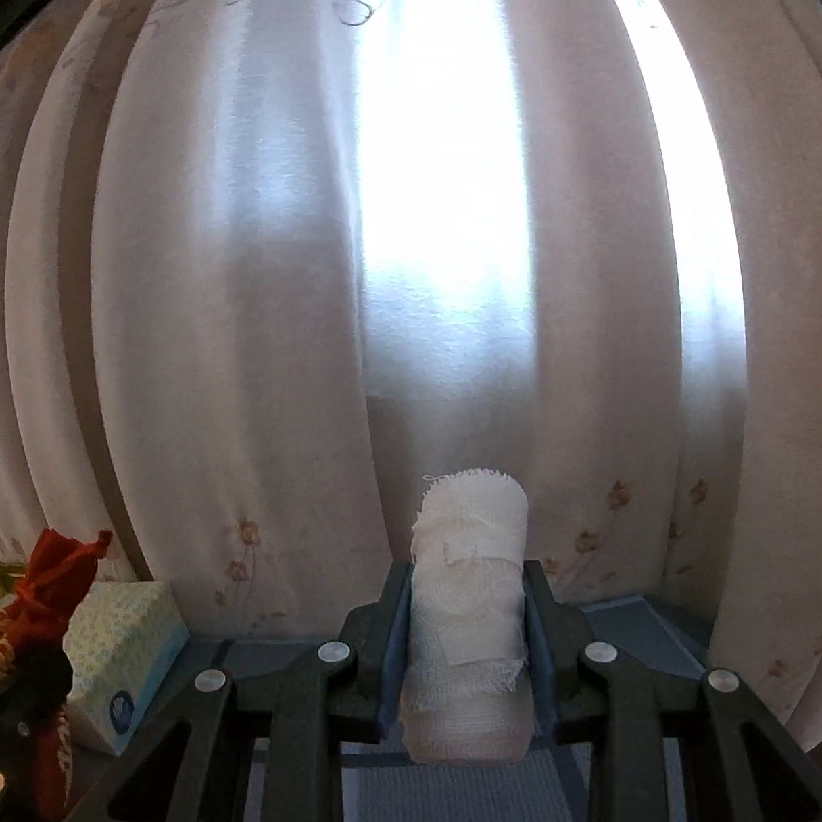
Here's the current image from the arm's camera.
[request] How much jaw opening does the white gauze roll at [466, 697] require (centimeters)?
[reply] About 2.8cm.
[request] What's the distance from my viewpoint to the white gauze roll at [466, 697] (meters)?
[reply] About 0.084m.
